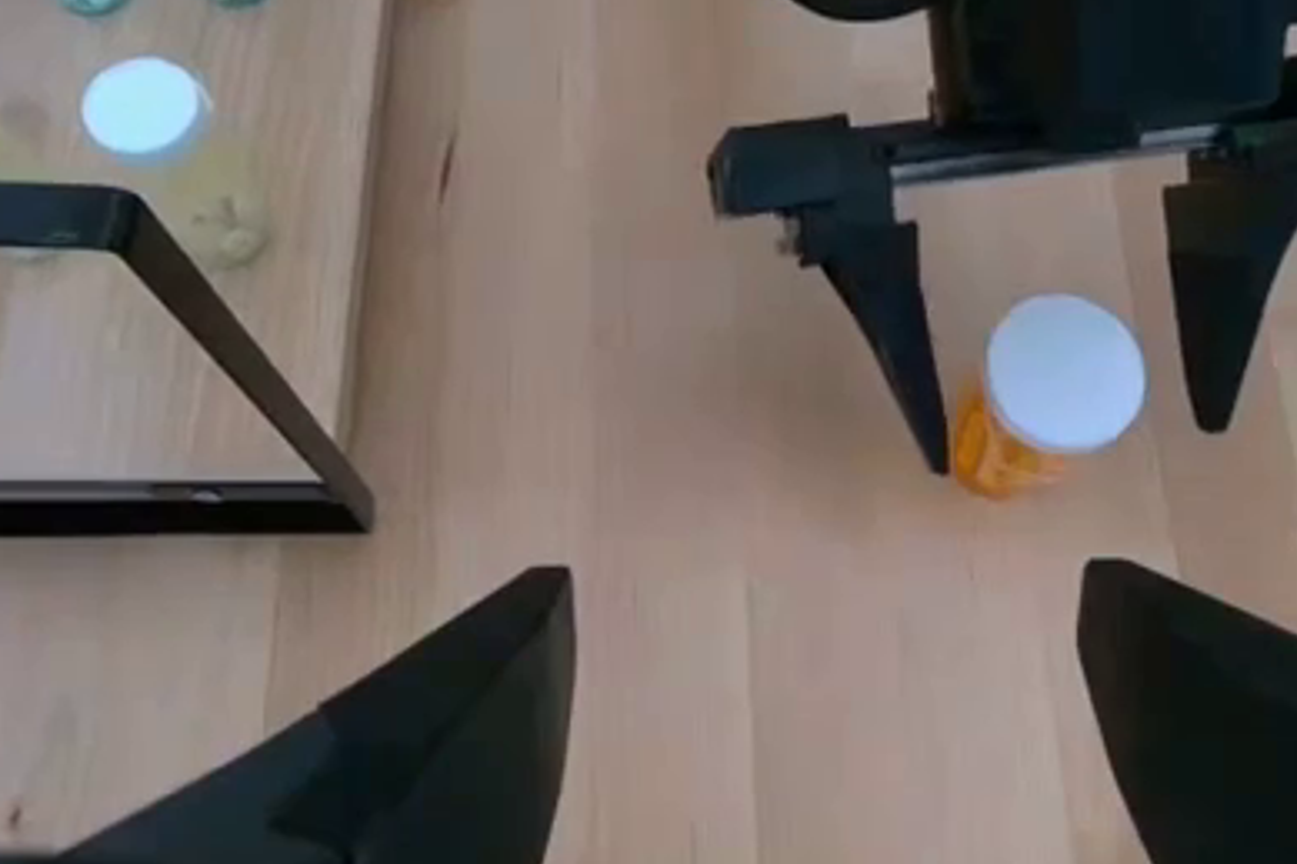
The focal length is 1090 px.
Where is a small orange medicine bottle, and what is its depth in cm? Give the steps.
Location: (1051, 405)
Opposite edges: (981, 375), (1119, 434)
Size in the image = √((1119 - 981)² + (434 - 375)²) = 150 px
True size ≈ 4.1 cm
Distance = focal length × true size / size in the image = 1090 × 4.1 / 150 = 29.8 cm
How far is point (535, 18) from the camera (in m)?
0.400
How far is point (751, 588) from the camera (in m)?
0.338
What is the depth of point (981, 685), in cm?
33.5
